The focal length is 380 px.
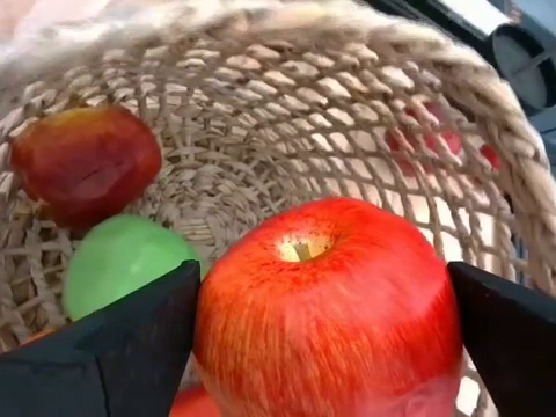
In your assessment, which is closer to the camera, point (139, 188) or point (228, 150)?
point (139, 188)

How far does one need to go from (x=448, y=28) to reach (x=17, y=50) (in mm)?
603

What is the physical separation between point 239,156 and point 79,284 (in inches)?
6.88

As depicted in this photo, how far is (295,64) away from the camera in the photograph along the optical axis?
0.24 metres

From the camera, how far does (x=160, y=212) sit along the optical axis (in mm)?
298

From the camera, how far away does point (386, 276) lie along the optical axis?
84 millimetres

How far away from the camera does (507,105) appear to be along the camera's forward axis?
0.14 meters

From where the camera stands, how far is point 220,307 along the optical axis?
8.9 cm

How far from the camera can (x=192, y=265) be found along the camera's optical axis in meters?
0.10

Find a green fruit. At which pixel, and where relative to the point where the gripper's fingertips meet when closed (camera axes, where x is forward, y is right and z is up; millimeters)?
[116, 265], offset (103, -105, -13)

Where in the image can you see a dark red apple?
(85,162)

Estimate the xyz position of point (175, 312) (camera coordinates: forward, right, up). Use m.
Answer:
(0.084, -0.023, -0.023)

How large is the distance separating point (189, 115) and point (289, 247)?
256 millimetres

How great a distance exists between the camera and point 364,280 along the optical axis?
0.270ft

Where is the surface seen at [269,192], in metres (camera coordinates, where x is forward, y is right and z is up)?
(0.344, -0.007, 0.014)

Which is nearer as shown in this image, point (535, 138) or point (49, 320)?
point (535, 138)

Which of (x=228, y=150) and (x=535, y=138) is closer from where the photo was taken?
(x=535, y=138)

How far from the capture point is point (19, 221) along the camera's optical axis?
0.865ft

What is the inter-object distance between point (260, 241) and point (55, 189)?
0.597 ft
